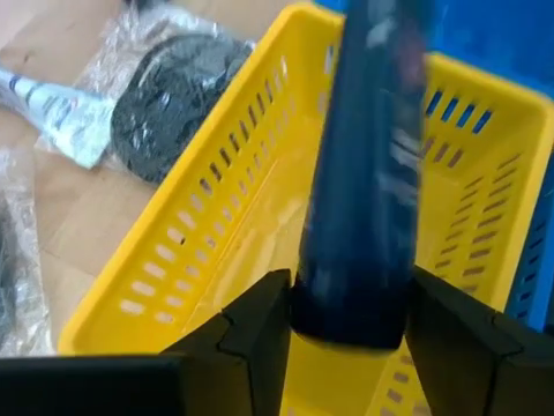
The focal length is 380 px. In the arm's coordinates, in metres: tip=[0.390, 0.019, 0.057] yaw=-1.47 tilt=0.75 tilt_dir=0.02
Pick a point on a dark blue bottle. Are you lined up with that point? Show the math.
Dark blue bottle: at (358, 195)
Going straight down, the gripper lands at: (343, 276)
Error right in the image ≈ -0.002 m
Error up in the image ≈ 0.009 m
Image right, in the arm's axes = (cos(yaw), sin(yaw)) = (cos(-1.47), sin(-1.47)) = (0.101, -0.995)
Image up, in the arm's axes = (-sin(yaw), cos(yaw)) = (0.995, 0.101)
Move = error right × image right + error up × image up = -0.002 × (0.101, -0.995) + 0.009 × (0.995, 0.101) = (0.009, 0.003) m
Goal = tip + move = (0.390, 0.019) + (0.009, 0.003) = (0.399, 0.022) m
Length of the move = √(0.009² + 0.003²) = 0.009 m
Lined up (within 0.02 m)? 0.009 < 0.02, so yes
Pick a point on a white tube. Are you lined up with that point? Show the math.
White tube: at (17, 93)
Going straight down, the gripper lands at: (343, 276)
Error right in the image ≈ -0.145 m
Error up in the image ≈ 0.095 m
Image right, in the arm's axes = (cos(yaw), sin(yaw)) = (cos(-1.47), sin(-1.47)) = (0.101, -0.995)
Image up, in the arm's axes = (-sin(yaw), cos(yaw)) = (0.995, 0.101)
Move = error right × image right + error up × image up = -0.145 × (0.101, -0.995) + 0.095 × (0.995, 0.101) = (0.080, 0.154) m
Goal = tip + move = (0.390, 0.019) + (0.080, 0.154) = (0.470, 0.173) m
Length of the move = √(0.080² + 0.154²) = 0.174 m
Lined up (within 0.02 m)? 0.174 ≥ 0.02, so no
